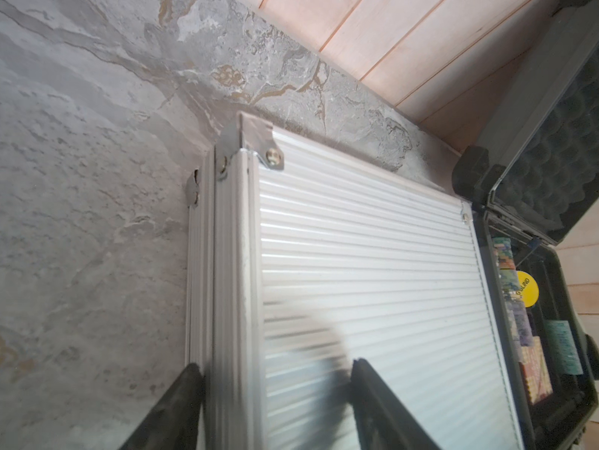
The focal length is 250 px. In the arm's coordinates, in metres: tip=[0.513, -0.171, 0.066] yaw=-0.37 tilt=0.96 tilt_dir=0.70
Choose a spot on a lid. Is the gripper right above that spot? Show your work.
Lid: at (563, 134)
Going straight down, the gripper lands at: (277, 371)
Gap right in the image ≈ 0.338 m
Gap up in the image ≈ 0.201 m
Image right, in the arm's axes = (cos(yaw), sin(yaw)) = (cos(-0.37), sin(-0.37)) = (0.932, -0.362)
Image up, in the arm's axes = (-sin(yaw), cos(yaw)) = (0.362, 0.932)
Move = gap right * image right + gap up * image up = 0.338 * (0.932, -0.362) + 0.201 * (0.362, 0.932) = (0.388, 0.065) m
Goal = tip + move = (0.513, -0.171) + (0.388, 0.065) = (0.901, -0.106) m
Length of the move = sqrt(0.388^2 + 0.065^2) = 0.393 m
Lined up (within 0.02 m)? 0.393 >= 0.02, so no
